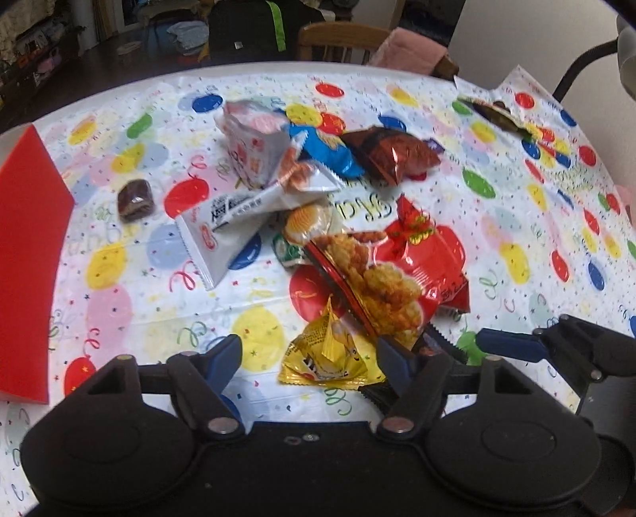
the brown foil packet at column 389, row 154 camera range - 255 millimeters
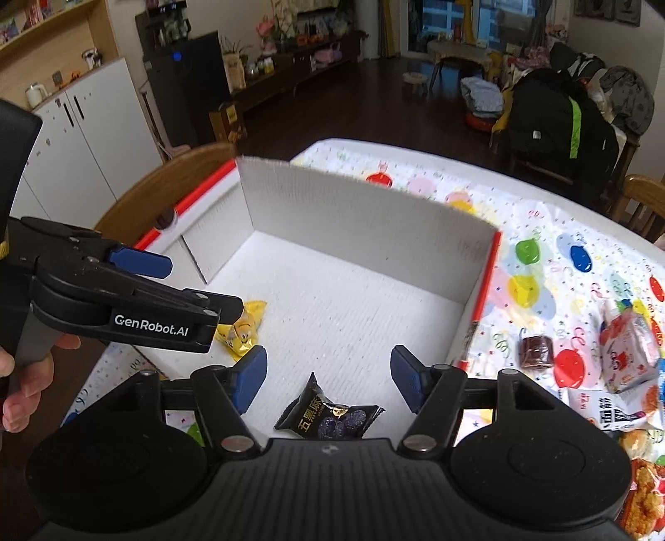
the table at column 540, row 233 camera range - 349 millimeters
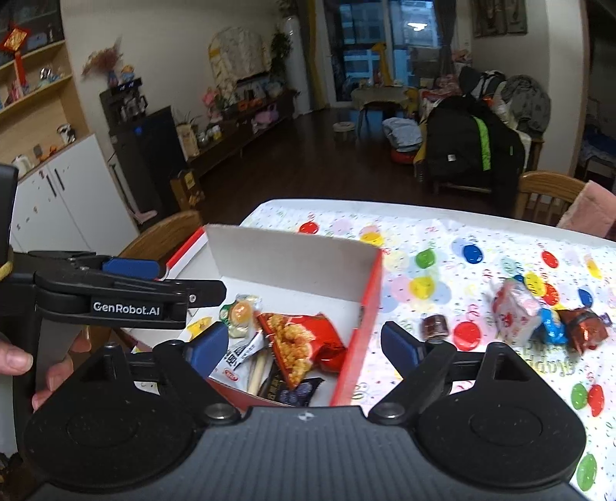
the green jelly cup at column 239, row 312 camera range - 384 millimeters
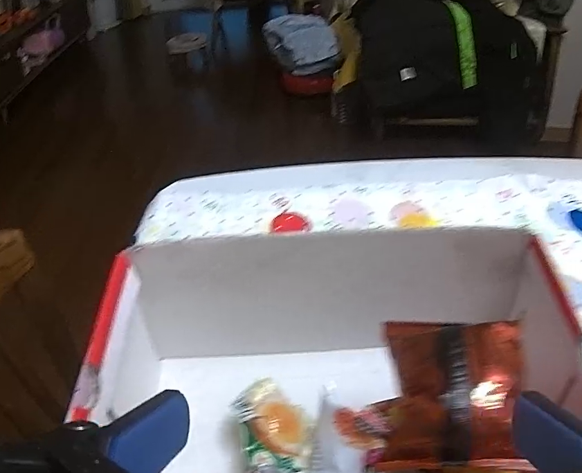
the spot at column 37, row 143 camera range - 2397 millimeters
